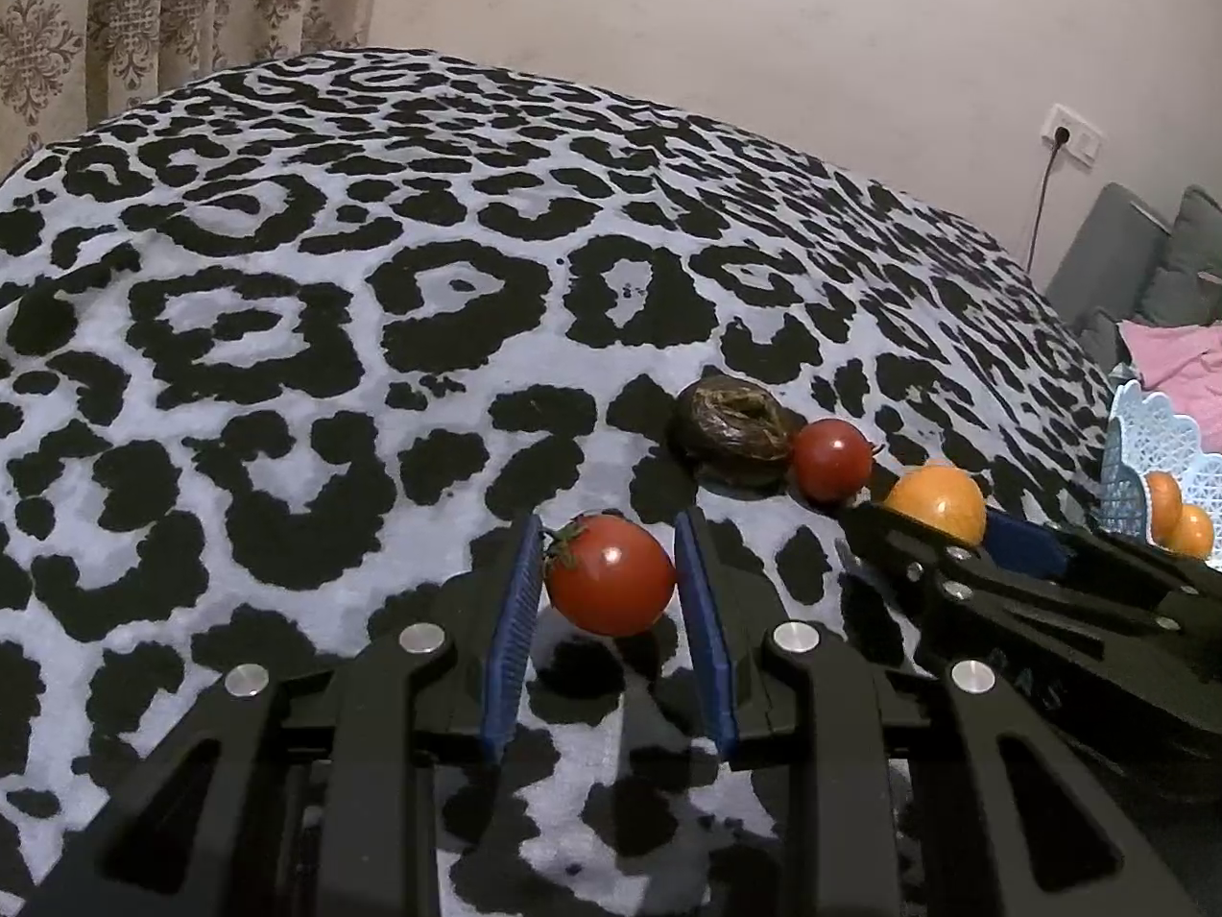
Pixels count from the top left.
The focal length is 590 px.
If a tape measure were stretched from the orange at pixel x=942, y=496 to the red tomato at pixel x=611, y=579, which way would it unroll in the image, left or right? Left
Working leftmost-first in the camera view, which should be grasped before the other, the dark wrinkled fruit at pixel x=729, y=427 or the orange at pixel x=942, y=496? The dark wrinkled fruit
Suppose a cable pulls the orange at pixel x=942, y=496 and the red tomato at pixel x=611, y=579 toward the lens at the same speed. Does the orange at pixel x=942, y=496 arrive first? No
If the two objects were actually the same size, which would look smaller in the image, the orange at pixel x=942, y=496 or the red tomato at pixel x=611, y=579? The orange
